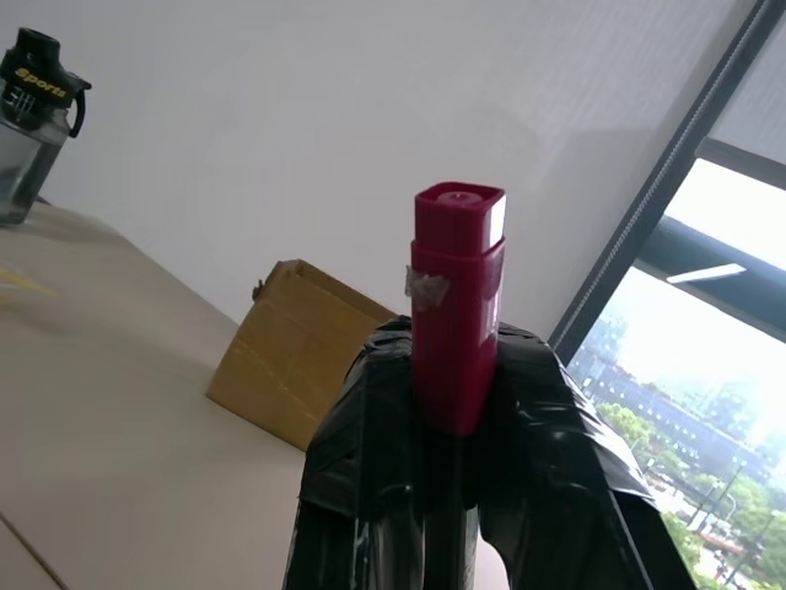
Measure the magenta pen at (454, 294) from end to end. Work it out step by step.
Physical span ~ 3.4 cm
Edges: (448, 432), (460, 183)
Span in the image = sqrt((460 - 448)**2 + (432 - 183)**2) = 249 px
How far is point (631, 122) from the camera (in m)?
0.737
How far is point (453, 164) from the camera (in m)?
0.768
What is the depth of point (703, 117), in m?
0.723
